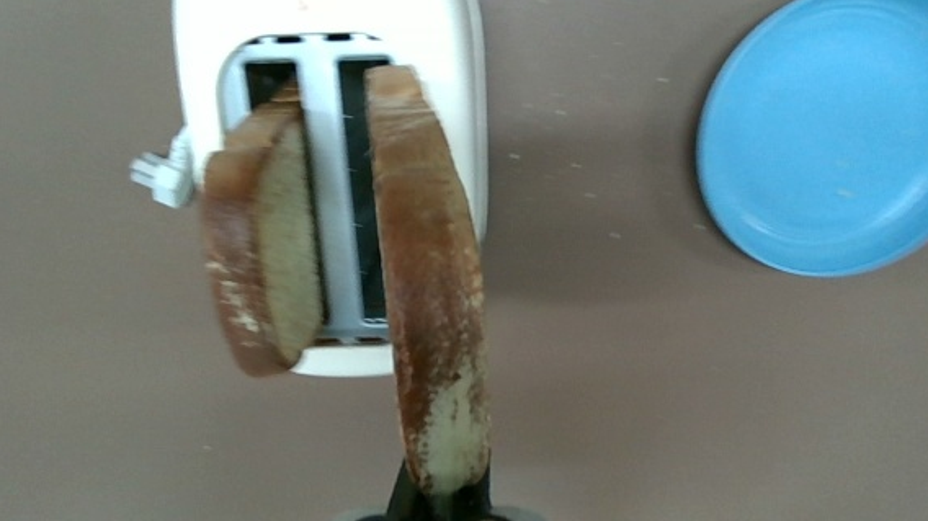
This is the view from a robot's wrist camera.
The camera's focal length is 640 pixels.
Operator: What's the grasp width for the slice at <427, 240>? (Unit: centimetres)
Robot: 1.8 centimetres
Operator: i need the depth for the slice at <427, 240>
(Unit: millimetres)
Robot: 117 millimetres
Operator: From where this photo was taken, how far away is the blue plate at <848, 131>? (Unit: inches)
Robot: 17.3 inches
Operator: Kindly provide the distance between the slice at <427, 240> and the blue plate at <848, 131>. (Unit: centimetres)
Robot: 42.4 centimetres
